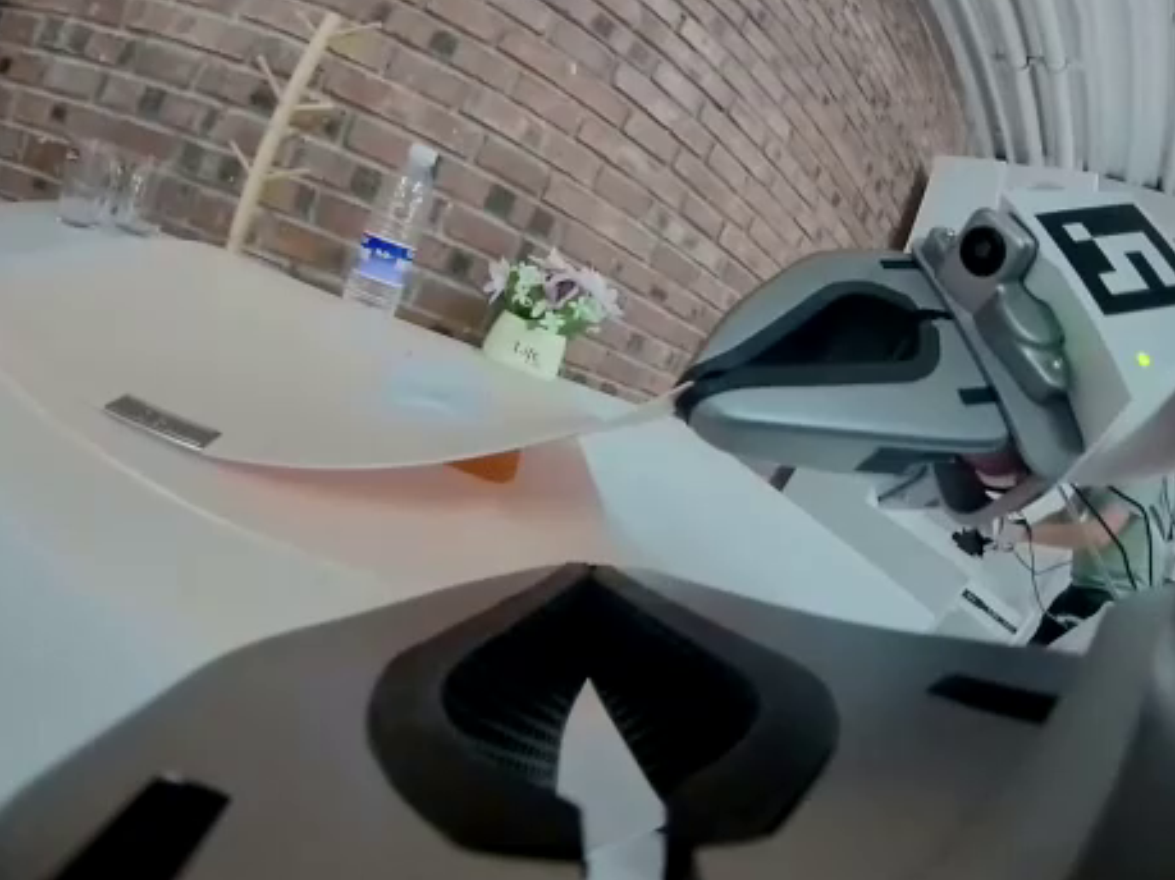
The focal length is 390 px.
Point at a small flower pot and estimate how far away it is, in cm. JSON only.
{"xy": [526, 349], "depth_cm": 56.9}
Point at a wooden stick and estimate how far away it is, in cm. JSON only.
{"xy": [305, 70], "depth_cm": 31.8}
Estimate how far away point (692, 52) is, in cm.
58.0
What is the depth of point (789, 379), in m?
0.11
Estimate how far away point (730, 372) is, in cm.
11.7
